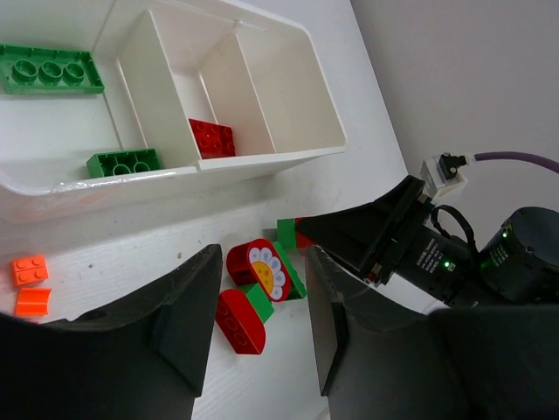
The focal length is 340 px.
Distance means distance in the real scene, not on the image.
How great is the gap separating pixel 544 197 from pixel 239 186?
1.880 feet

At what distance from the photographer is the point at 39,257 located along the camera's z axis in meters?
0.209

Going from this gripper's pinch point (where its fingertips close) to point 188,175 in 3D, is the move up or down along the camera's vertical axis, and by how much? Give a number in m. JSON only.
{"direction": "up", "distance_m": 0.041}

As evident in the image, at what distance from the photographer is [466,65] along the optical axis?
65.7cm

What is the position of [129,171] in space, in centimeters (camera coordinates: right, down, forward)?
(-11.4, -3.3, 25.6)

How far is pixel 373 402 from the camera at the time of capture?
0.207 ft

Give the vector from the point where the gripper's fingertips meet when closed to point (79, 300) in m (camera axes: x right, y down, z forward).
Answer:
(-0.131, 0.041, 0.079)

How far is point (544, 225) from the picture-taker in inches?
9.76

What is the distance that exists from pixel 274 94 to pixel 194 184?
0.611 ft

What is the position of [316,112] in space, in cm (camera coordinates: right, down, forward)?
(3.8, -11.1, 37.0)

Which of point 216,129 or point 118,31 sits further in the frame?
point 216,129

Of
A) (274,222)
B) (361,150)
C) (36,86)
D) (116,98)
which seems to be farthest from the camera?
(361,150)

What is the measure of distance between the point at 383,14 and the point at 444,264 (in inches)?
25.89

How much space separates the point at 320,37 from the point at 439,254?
0.453 metres

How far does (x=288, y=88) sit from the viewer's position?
1.258 ft

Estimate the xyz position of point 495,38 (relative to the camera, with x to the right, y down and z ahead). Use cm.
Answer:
(39.5, -32.3, 62.1)

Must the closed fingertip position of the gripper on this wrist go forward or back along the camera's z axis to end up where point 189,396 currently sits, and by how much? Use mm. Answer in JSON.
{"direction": "back", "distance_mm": 49}

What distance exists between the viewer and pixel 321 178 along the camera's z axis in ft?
1.563

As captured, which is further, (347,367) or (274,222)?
(274,222)

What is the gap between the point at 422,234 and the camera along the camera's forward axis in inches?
12.66

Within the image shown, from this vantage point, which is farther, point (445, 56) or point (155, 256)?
point (445, 56)

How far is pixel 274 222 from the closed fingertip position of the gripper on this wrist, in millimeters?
235

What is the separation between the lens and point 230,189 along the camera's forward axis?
350 millimetres

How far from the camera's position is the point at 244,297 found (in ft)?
0.947

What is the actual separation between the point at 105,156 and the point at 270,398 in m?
0.254

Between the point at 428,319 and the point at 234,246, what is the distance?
0.302 metres

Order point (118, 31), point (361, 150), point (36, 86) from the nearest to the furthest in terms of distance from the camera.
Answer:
1. point (36, 86)
2. point (118, 31)
3. point (361, 150)
